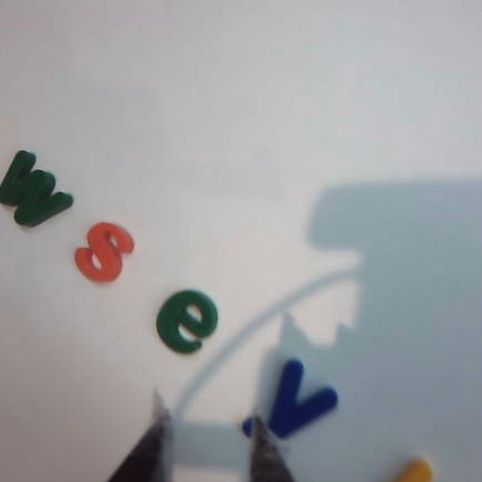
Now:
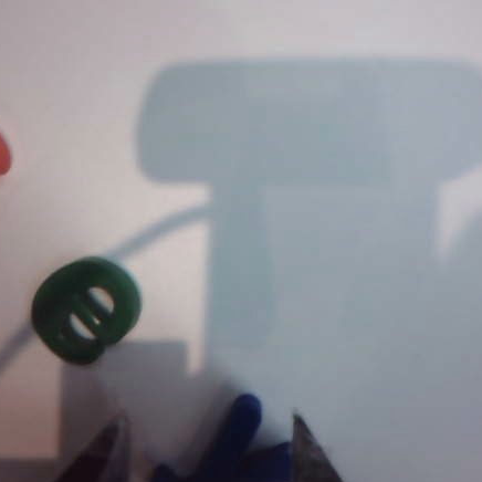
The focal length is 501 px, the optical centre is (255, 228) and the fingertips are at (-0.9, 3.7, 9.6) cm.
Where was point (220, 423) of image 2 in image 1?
[279, 381]
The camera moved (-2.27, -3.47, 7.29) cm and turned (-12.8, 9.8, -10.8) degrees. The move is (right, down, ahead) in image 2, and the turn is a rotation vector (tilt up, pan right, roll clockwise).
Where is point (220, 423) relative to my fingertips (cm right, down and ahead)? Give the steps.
Same point in image 1: (279, 381)
Lens distortion: small
Corrected for the turn = (279, 381) rotated by (12.8, -9.8, 10.8) degrees = (176, 260)
Disparity in y = 260 - 423 = -163 px
Pixels from centre = 260 - 228 = 32 px
Depth = (focal length × move down - pixels from centre × move ahead) / disparity = (501 × (-3.47) - 32 × 7.29) / (-163) = (-1738.47 - 233.28) / (-163) = -1971.75 / (-163) = 12.1 cm
Right of the camera = (x - centre x) × depth / focal length = (220 - 255) × 12.1 / 501 = -0.8 cm
Down from the camera = (y - centre y) × depth / focal length = (423 - 228) × 12.1 / 501 = 4.7 cm
Offset = (right, down, depth) - fingertips = (-0.8, 4.7, 12.1) - (-0.9, 3.7, 9.6) = (0.1, 1.0, 2.5) cm
Between the fingers? no
